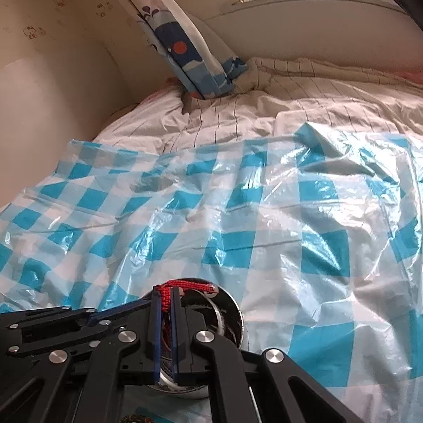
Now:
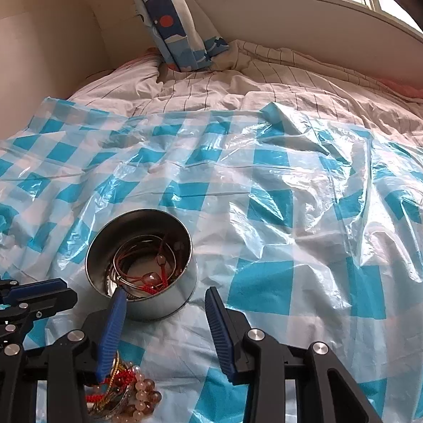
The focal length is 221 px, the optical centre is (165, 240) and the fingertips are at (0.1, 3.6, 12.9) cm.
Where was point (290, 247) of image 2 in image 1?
[349, 303]
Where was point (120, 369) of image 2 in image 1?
out of view
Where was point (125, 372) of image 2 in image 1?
out of view
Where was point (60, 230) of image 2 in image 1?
[95, 290]
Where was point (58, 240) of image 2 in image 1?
[93, 303]
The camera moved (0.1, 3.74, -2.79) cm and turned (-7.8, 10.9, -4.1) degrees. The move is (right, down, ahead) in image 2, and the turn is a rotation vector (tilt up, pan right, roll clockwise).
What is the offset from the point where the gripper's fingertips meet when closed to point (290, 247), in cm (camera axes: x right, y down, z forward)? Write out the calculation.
In image 1: (349, 303)
Lens distortion: too large to triangulate
Depth: about 20.1 cm
Right of the camera: about 12.7 cm
Down from the camera: about 0.7 cm
Offset = (right, down, depth) - fingertips = (12.7, 0.7, 20.1) - (0.1, 3.6, 12.9) = (12.6, -2.9, 7.2) cm
Would the fingertips close on that exact spot? no
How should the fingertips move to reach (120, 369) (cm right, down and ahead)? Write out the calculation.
In image 1: out of view, so can't triangulate
Depth: about 15.7 cm
Right of the camera: about -3.8 cm
Down from the camera: about 10.6 cm
Offset = (right, down, depth) - fingertips = (-3.8, 10.6, 15.7) - (0.1, 3.6, 12.9) = (-3.9, 7.0, 2.8) cm
Would the fingertips close on that exact spot? no
